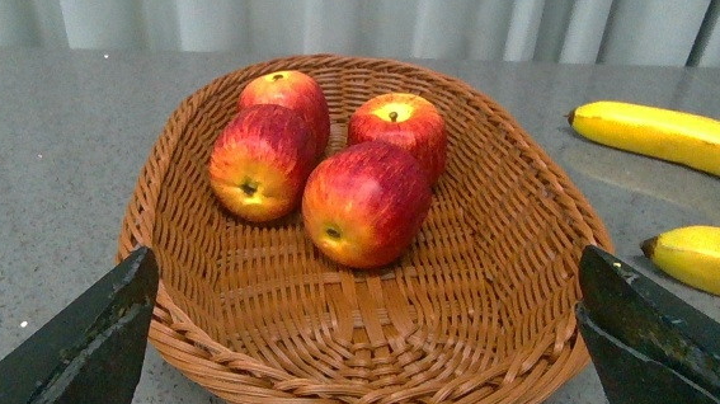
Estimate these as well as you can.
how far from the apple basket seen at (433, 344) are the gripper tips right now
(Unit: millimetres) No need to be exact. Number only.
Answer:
174
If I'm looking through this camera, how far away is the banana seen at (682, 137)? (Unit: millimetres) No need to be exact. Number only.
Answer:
418
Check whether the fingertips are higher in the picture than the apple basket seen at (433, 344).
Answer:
yes
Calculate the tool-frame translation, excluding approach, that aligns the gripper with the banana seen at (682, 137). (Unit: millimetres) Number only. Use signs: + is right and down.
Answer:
299, 132
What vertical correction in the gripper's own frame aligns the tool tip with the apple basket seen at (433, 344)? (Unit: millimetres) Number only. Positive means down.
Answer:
140
